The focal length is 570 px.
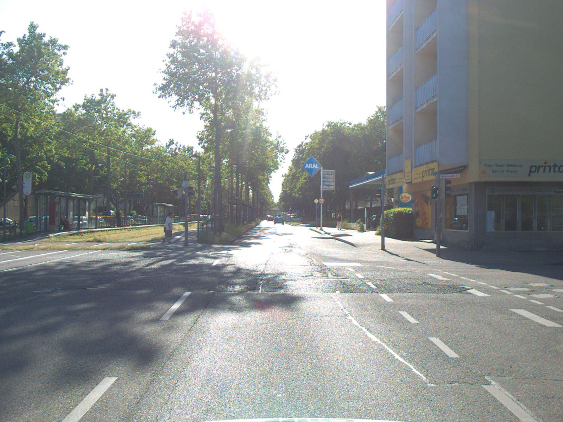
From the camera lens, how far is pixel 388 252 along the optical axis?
25398 mm

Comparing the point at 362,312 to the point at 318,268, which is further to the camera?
the point at 318,268

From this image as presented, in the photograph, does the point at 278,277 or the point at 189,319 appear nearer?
the point at 189,319

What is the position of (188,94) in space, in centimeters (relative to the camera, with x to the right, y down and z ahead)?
(-547, -657, 3338)

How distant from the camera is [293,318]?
8296 millimetres

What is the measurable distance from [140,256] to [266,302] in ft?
34.8

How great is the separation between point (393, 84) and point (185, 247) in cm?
1864

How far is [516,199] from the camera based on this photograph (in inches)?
1267

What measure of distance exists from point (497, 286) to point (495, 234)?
1584 centimetres

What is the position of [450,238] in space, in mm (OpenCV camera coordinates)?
(8829, 1359, 29645)

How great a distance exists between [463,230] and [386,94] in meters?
12.0

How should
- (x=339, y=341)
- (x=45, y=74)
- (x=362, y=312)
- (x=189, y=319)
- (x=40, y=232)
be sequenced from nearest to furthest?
(x=339, y=341), (x=189, y=319), (x=362, y=312), (x=45, y=74), (x=40, y=232)

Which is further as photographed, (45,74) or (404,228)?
(404,228)

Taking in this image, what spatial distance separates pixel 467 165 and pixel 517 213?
715 cm

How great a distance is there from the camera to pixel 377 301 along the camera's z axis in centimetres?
985

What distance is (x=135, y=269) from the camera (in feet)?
49.5

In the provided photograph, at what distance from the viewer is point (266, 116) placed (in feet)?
197

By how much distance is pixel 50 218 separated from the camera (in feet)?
128

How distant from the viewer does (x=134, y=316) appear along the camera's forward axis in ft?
26.9

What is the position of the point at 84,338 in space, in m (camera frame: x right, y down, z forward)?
(-2.32, 1.43, 6.72)

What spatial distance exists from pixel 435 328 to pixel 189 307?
3.73m

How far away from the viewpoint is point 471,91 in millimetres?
26231

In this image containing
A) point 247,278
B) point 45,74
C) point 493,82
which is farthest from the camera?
point 45,74
